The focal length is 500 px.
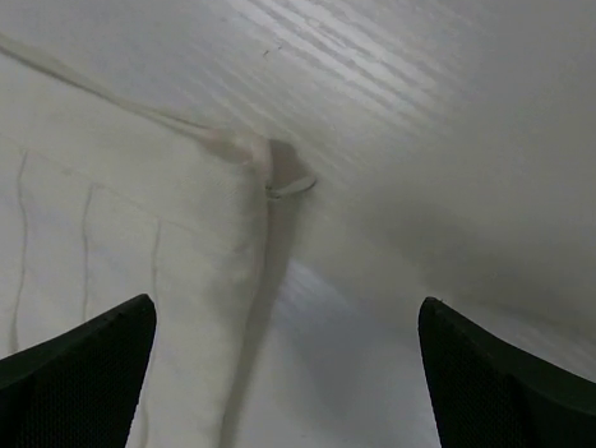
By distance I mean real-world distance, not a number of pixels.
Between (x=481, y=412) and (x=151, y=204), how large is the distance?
0.14 metres

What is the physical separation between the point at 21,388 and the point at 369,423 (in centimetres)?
12.3

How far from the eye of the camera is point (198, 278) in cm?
18.8

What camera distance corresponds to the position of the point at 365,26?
146 millimetres

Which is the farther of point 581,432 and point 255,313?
point 255,313

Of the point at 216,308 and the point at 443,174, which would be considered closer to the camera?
the point at 443,174

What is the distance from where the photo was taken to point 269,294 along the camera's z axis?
178 millimetres

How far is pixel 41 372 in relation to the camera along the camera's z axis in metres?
0.09

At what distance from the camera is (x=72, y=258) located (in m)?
0.21

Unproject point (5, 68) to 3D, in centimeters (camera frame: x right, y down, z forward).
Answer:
(-11.7, -6.2, 20.2)

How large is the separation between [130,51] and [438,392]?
5.94 inches

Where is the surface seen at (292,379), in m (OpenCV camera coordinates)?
(-0.002, 0.057, 0.181)

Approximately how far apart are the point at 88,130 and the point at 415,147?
0.12m

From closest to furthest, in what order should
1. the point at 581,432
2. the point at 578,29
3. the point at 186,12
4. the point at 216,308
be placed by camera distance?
1. the point at 581,432
2. the point at 578,29
3. the point at 186,12
4. the point at 216,308

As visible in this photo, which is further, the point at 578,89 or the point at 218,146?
the point at 218,146

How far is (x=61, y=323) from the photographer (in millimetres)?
224

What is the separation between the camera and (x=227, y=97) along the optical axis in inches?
6.61

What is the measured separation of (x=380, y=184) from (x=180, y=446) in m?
0.14

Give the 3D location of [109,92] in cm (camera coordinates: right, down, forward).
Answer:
(-7.0, -4.9, 18.8)

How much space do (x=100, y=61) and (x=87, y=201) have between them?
2.13 inches

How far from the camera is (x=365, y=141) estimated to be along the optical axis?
0.15m

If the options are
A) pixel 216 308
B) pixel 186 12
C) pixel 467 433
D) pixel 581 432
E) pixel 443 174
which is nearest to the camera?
pixel 581 432

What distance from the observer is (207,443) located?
0.673 feet
